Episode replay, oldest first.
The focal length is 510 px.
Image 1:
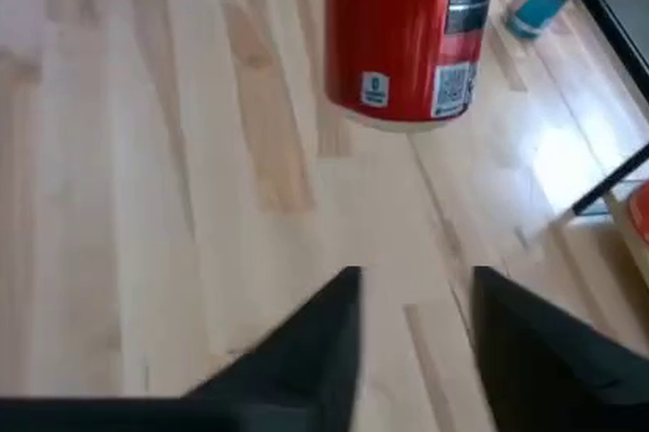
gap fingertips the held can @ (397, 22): 0.11 m
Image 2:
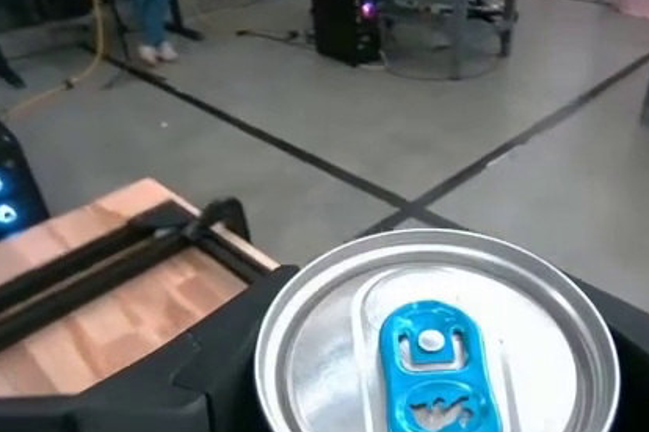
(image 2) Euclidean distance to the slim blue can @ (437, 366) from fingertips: 0.04 m
